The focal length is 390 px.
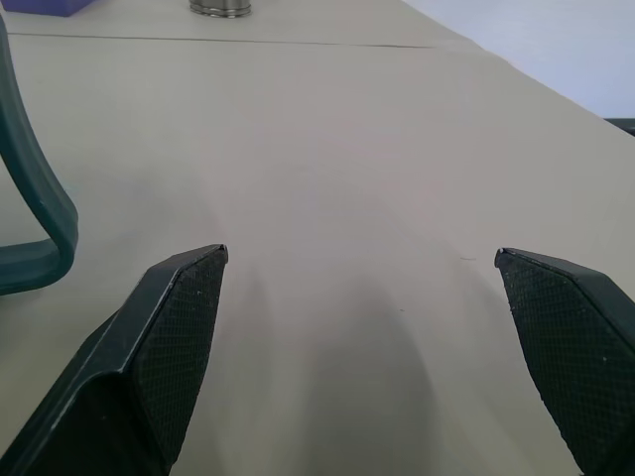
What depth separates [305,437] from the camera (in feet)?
0.324

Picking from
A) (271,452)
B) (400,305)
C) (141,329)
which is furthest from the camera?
(400,305)

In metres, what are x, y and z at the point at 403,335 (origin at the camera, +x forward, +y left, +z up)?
(0.123, -0.029, -0.031)

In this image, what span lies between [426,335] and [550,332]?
49 millimetres

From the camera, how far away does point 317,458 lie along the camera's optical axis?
9.5 cm

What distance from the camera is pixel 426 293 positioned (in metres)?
0.137

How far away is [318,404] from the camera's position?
0.347 ft

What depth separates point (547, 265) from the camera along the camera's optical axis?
0.081 metres

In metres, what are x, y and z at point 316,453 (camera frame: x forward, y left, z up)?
(0.096, -0.001, -0.054)

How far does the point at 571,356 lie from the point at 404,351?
0.054m

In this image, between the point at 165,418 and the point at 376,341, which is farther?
the point at 376,341

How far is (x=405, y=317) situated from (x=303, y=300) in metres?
0.034

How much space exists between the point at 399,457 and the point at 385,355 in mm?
29

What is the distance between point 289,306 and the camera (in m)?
0.127

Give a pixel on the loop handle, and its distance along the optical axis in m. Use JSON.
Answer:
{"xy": [39, 213], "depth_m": 0.092}

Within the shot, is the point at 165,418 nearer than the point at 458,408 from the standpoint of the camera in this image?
Yes

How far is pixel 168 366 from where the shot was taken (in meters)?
0.066

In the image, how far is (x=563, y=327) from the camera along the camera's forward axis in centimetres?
7.3
